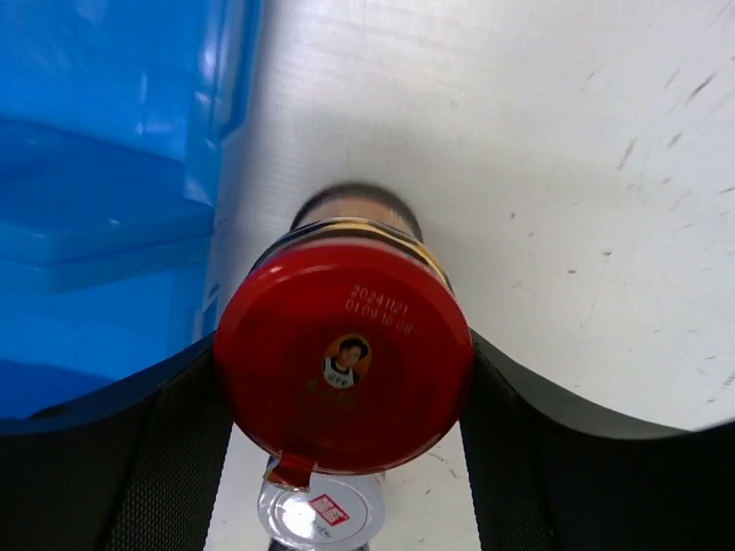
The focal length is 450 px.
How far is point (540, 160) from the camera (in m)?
0.237
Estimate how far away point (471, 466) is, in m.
0.121
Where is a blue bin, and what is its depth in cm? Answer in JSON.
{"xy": [126, 92], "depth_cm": 22.0}
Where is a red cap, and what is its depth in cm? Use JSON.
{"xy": [342, 343], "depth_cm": 11.3}
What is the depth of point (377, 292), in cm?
10.9
